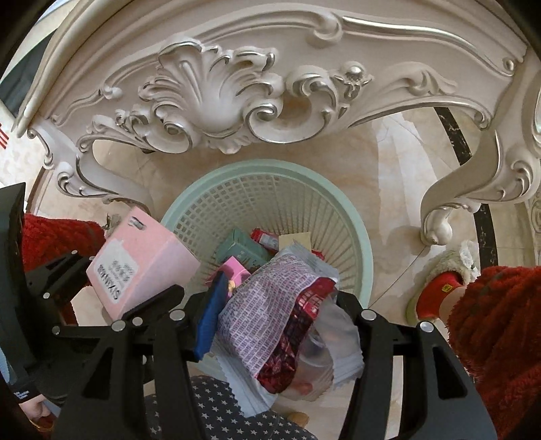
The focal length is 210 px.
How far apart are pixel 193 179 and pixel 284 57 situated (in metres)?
0.506

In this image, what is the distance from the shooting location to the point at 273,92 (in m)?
0.137

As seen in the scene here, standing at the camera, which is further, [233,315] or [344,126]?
[344,126]

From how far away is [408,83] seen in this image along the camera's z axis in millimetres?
113

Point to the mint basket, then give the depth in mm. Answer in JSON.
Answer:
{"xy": [363, 243], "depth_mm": 186}

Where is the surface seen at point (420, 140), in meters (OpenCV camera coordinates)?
(0.443, -0.246, 0.479)

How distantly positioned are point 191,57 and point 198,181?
166mm

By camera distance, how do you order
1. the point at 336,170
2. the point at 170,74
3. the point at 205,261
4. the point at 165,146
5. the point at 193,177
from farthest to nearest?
1. the point at 193,177
2. the point at 336,170
3. the point at 205,261
4. the point at 165,146
5. the point at 170,74

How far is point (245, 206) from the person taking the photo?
308 millimetres

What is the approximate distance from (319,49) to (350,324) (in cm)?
16.1

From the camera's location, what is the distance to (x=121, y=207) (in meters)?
0.483

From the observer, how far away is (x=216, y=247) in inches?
13.19

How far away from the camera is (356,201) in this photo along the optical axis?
1.466 feet

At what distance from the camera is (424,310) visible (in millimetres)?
288

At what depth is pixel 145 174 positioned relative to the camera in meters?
0.618

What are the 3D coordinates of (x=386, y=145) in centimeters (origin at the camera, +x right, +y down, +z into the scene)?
(31.4, -21.4, 49.0)

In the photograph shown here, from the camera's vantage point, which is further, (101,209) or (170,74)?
(101,209)

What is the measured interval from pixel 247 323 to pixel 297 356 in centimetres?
2.6
